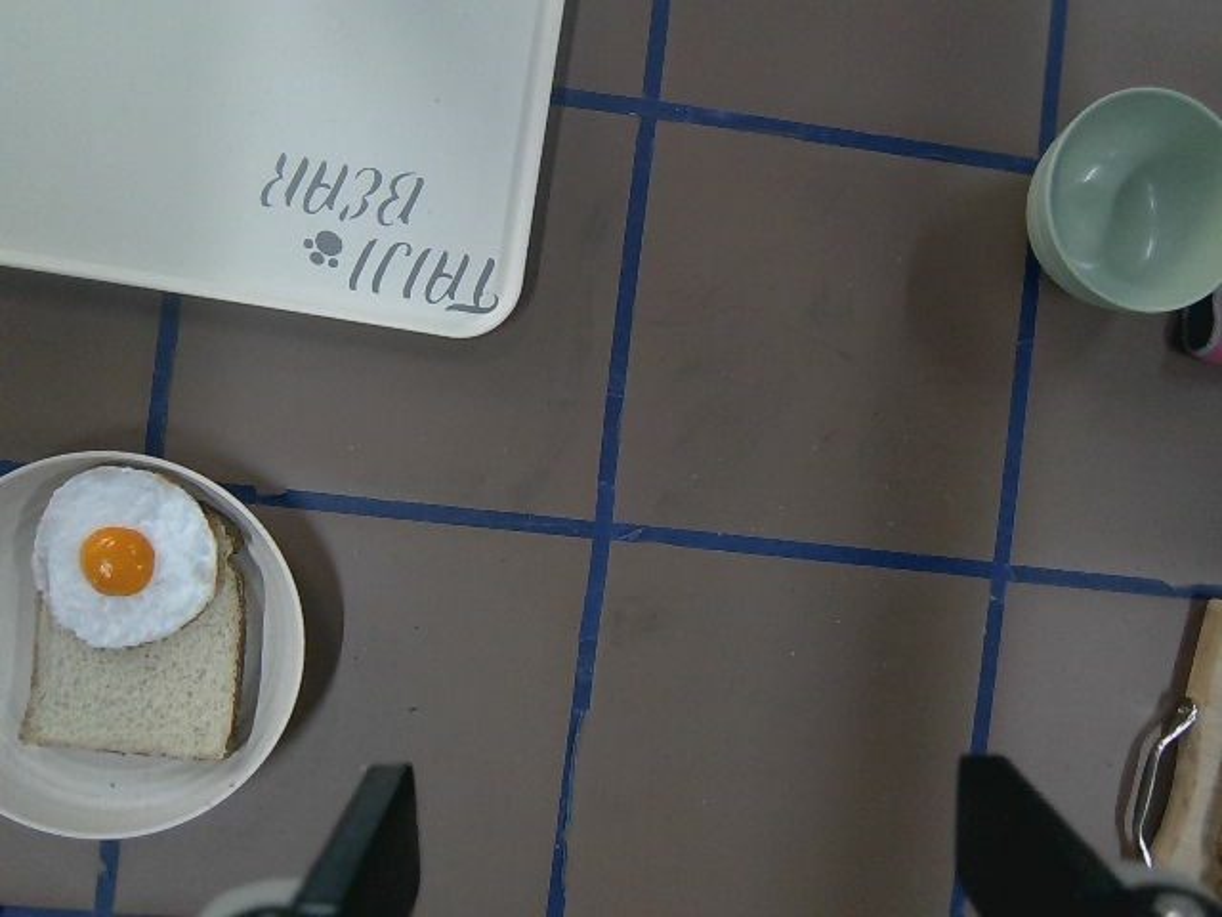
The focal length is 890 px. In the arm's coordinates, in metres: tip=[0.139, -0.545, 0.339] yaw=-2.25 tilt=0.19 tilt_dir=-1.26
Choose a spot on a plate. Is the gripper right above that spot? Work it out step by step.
Plate: at (73, 793)
Going straight down, the gripper lands at: (577, 589)
Gap right in the image ≈ -0.269 m
Gap up in the image ≈ -0.098 m
Image right, in the arm's axes = (cos(yaw), sin(yaw)) = (cos(-2.25), sin(-2.25)) = (-0.628, -0.778)
Image up, in the arm's axes = (-sin(yaw), cos(yaw)) = (0.778, -0.628)
Move = gap right × image right + gap up × image up = -0.269 × (-0.628, -0.778) + (-0.098) × (0.778, -0.628) = (0.093, 0.271) m
Target = tip + move = (0.139, -0.545) + (0.093, 0.271) = (0.232, -0.274) m
Distance to move = √(0.093² + 0.271²) = 0.287 m
Lined up (within 0.02 m)? 0.287 ≥ 0.02, so no
